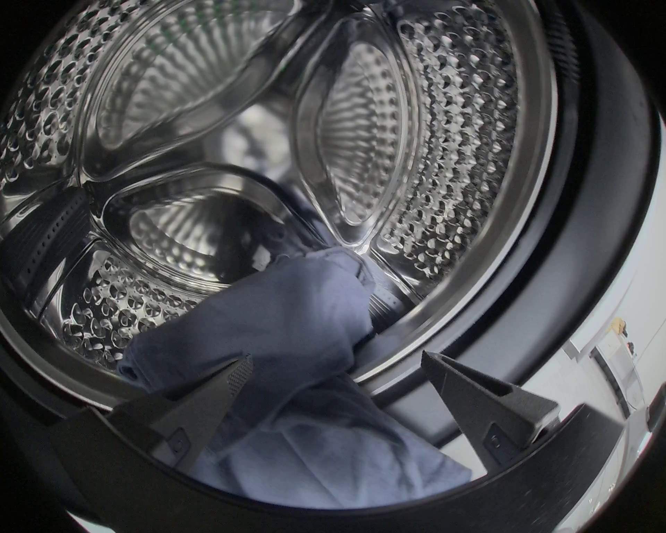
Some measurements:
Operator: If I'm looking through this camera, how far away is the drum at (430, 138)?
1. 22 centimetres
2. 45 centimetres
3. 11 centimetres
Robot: 1.
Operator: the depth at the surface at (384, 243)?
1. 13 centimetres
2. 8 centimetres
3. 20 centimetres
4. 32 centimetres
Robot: 4.
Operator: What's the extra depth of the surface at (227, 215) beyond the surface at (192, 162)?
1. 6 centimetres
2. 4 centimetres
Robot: 1.
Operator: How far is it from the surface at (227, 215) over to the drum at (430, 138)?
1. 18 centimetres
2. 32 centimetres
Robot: 2.
